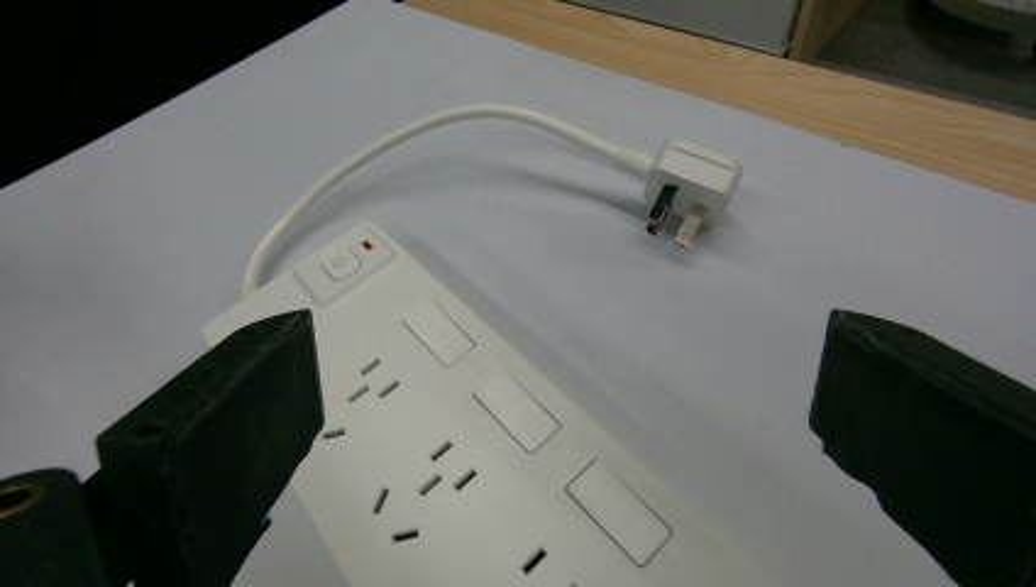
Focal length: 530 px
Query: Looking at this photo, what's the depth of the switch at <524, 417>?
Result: Approx. 17.2 cm
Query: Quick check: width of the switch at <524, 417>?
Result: Approx. 1.3 cm
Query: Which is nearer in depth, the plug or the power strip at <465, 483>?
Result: The power strip
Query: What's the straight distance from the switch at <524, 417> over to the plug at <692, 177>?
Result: Approx. 12.1 cm
